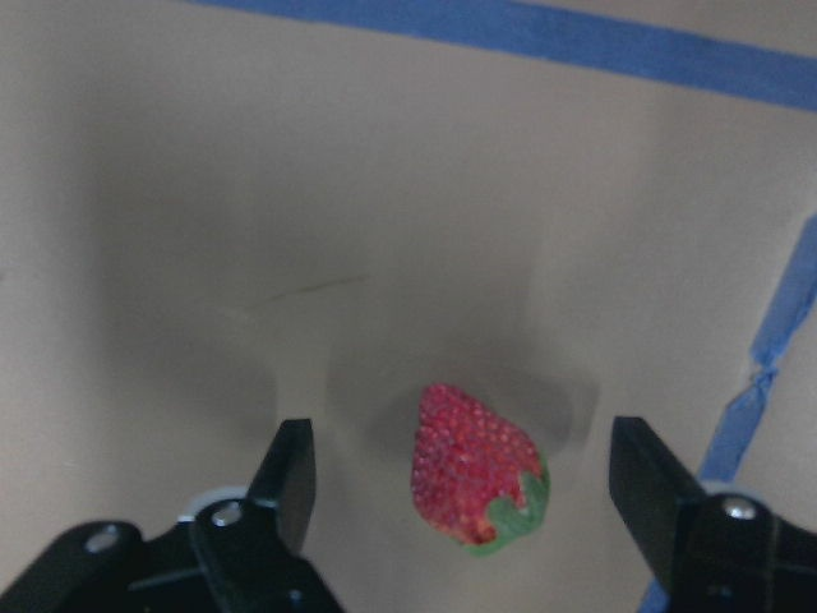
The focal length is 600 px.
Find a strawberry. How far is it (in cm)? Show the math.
Location: (480, 482)
Edges: (416, 438), (540, 520)
Span in pixels = √((540 - 416)² + (520 - 438)²) = 149 px
Actual span ≈ 3.3 cm
Depth = focal length × actual span / span in pixels = 600 × 3.3 / 149 = 13.3 cm
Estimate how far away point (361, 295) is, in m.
0.141
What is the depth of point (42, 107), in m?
0.128
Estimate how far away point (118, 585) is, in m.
0.093
